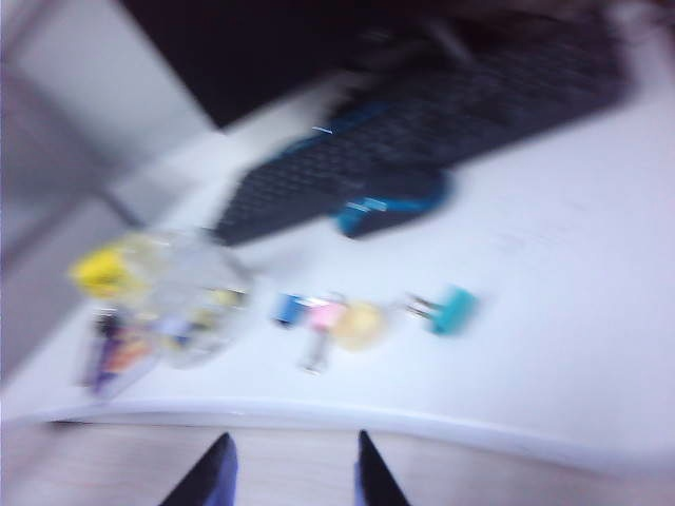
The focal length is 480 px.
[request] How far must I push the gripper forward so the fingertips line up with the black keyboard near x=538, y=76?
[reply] 324 millimetres
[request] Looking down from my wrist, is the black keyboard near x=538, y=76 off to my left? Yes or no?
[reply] no
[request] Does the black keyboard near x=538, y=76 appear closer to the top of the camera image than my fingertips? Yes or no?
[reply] yes
